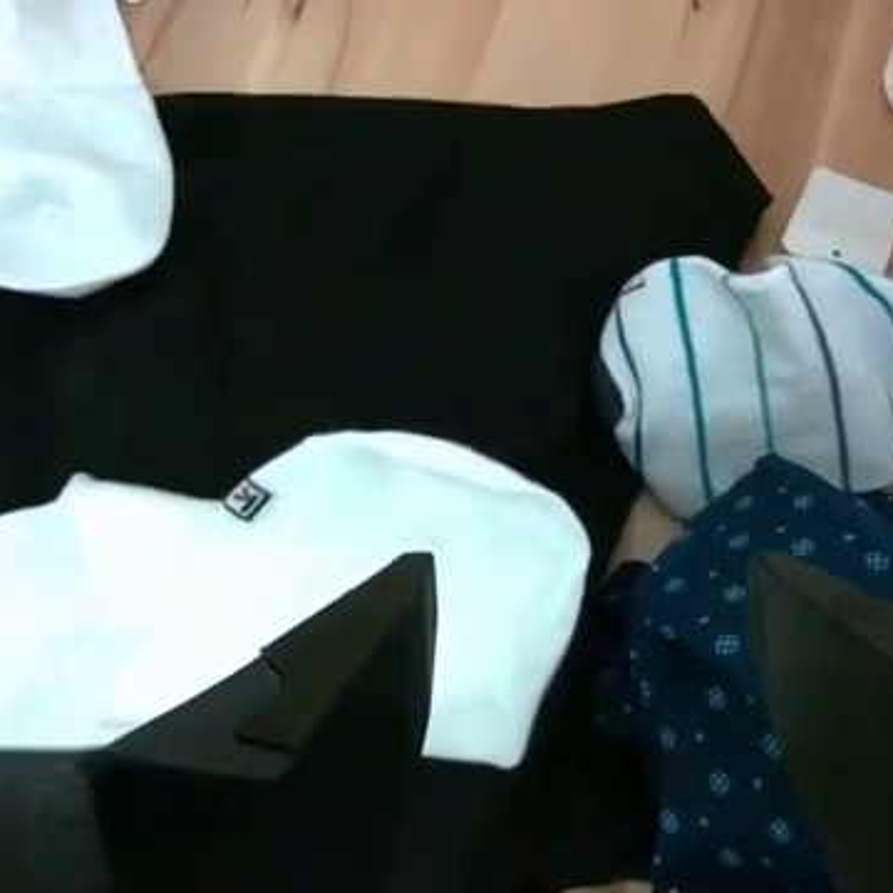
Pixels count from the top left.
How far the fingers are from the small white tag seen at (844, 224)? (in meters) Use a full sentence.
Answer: From the end effector fingertips to the small white tag seen at (844, 224) it is 0.219 m.
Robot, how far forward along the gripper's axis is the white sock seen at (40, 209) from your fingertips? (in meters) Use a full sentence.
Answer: The approach-axis offset between the TCP and the white sock seen at (40, 209) is 0.169 m.
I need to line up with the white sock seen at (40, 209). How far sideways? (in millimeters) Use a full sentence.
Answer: I need to move sideways to line up with the white sock seen at (40, 209), and the move is 163 mm left.
